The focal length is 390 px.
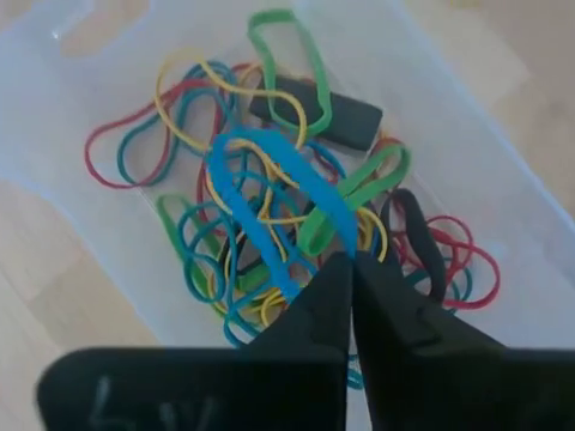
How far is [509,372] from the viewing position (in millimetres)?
34

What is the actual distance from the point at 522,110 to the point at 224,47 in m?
0.154

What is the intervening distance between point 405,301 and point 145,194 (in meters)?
0.165

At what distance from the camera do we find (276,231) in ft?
0.550

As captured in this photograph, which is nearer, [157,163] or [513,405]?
[513,405]

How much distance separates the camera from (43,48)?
0.214 meters

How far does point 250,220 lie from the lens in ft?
0.550

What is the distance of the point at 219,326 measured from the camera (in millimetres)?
203

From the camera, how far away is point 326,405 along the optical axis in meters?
0.036

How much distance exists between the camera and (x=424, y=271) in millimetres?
173

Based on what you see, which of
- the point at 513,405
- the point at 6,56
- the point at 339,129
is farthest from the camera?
the point at 6,56

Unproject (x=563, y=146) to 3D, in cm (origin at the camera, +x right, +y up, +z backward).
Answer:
(13.6, 3.4, -18.2)

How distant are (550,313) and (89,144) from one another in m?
0.252

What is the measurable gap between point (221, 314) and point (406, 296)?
13.3 cm

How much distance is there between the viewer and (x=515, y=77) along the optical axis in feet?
0.607

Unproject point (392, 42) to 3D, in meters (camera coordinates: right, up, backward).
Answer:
(0.053, 0.087, -0.192)

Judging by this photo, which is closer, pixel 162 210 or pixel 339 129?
pixel 339 129
